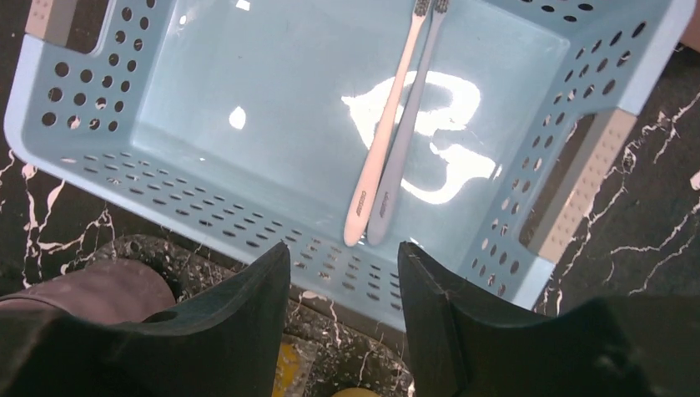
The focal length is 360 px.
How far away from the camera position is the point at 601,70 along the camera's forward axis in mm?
192

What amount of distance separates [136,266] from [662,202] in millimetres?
384

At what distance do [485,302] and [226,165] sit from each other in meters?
0.230

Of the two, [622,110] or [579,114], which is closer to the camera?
[622,110]

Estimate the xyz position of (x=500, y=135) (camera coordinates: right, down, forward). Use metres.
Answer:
(0.104, -0.043, 0.251)

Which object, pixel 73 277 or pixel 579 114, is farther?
pixel 73 277

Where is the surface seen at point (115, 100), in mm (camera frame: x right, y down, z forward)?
(-160, -66, 245)

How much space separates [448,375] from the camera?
76mm

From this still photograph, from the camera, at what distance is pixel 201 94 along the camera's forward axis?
265mm

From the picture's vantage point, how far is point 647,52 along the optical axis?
0.164m

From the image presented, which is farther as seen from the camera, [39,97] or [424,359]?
[39,97]

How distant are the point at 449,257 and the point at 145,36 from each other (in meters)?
0.263

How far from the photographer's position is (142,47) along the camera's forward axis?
24.7cm

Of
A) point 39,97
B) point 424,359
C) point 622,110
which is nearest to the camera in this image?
point 424,359

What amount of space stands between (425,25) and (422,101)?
5.1 cm

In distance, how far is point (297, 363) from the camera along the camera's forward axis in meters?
0.289

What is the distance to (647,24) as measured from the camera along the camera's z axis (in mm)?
170

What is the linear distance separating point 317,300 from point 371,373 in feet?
0.238

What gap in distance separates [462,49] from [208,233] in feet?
0.659

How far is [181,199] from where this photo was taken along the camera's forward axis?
8.68 inches

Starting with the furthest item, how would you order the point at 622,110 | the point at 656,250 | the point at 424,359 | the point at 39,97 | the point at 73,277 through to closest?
the point at 656,250, the point at 73,277, the point at 39,97, the point at 622,110, the point at 424,359

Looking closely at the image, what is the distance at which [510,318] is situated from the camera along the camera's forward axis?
2.57 inches

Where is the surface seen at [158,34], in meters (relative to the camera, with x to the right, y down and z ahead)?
(-0.136, -0.116, 0.256)
